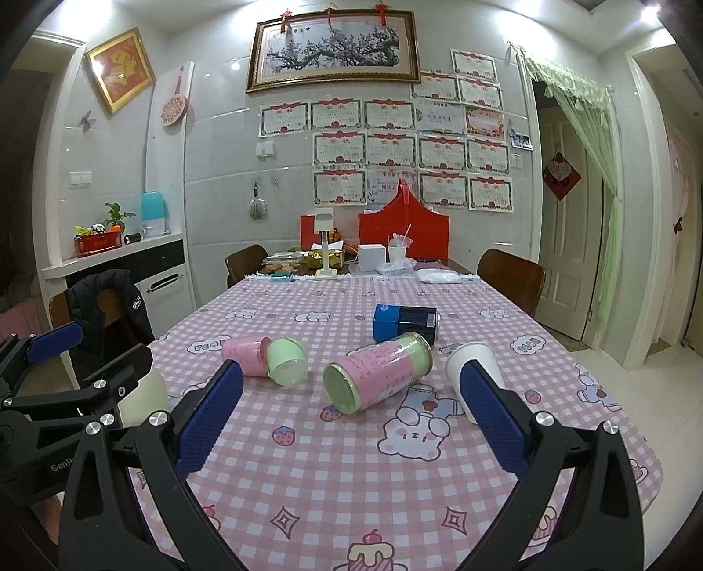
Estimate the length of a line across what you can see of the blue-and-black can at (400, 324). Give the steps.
Physical size ≈ 10.9 cm
Edge pixels: (373, 323), (438, 326)
Size in the image = sqrt((438 - 373)^2 + (326 - 323)^2) = 65 px
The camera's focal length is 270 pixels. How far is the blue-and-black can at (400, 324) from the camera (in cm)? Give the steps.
Distance from the camera = focal length * physical size / size in the image = 270 * 10.9 / 65 = 45.3 cm
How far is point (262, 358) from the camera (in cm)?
35.5
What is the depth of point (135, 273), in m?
1.04
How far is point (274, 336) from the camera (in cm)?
50.5
